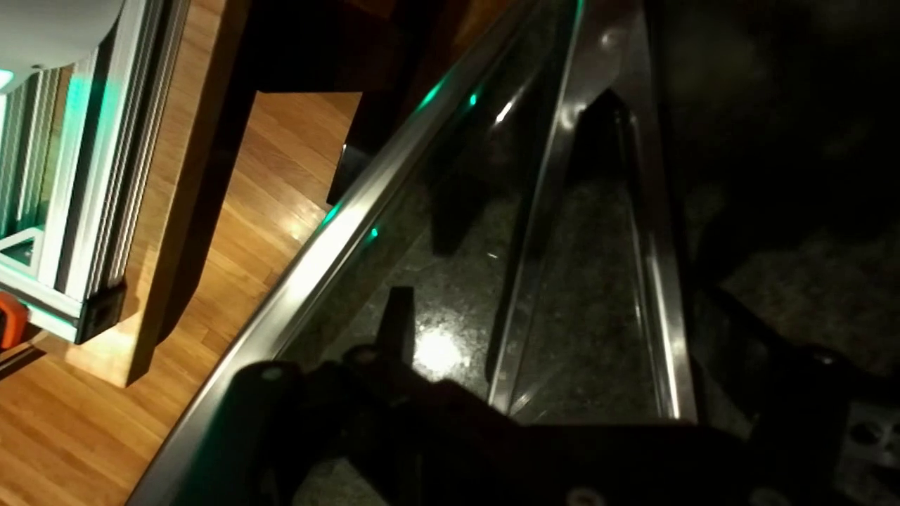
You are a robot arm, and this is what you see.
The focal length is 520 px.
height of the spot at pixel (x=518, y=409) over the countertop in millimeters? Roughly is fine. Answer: It's 0 mm up.
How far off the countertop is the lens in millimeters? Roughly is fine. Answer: The camera is at 173 mm.
